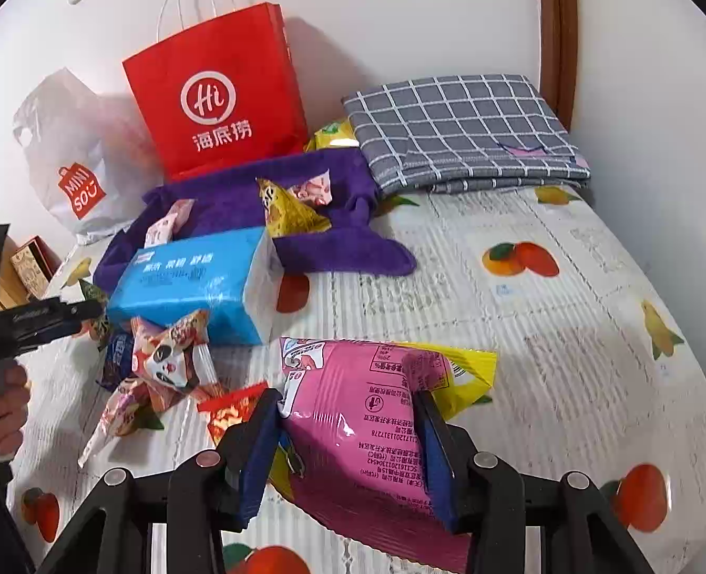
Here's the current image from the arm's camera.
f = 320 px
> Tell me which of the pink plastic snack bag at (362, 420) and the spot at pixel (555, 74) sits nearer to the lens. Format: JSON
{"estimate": "pink plastic snack bag at (362, 420)"}
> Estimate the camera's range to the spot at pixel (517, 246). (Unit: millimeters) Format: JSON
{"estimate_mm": 298}
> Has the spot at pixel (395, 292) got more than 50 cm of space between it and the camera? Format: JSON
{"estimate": false}
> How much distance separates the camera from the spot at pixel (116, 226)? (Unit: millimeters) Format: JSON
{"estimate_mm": 459}
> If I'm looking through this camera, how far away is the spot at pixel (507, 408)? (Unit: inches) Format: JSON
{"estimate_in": 7.4}
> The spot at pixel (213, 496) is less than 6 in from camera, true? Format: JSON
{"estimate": true}
